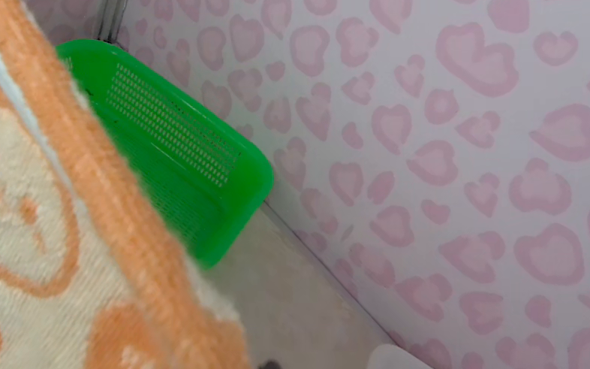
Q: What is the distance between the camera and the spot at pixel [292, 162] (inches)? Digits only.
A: 31.9
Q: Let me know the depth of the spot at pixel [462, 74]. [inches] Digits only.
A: 24.9
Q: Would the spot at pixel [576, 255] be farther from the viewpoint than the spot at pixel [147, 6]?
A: No
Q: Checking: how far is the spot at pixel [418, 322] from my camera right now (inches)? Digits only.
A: 30.4
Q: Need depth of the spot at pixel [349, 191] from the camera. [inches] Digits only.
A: 30.3
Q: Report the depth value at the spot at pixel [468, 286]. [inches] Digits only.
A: 28.1
